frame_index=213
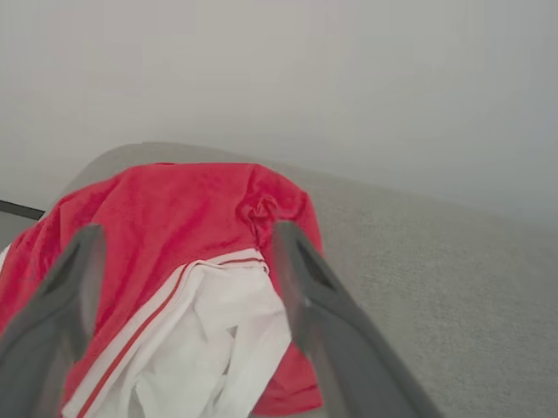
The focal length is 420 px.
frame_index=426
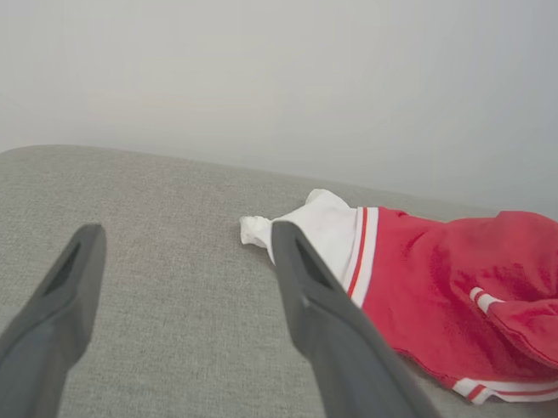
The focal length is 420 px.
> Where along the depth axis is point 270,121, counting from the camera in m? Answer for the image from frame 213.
0.560
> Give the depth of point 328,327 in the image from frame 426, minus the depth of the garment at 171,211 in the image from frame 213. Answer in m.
-0.237
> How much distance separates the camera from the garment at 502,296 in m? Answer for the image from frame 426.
0.326
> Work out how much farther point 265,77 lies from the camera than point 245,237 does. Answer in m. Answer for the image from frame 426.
0.215
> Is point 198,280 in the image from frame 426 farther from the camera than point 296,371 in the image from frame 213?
Yes.
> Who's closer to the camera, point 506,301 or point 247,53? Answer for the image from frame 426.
point 506,301
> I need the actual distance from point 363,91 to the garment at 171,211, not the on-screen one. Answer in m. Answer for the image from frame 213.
0.314
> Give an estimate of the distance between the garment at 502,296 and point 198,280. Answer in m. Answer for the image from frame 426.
0.212
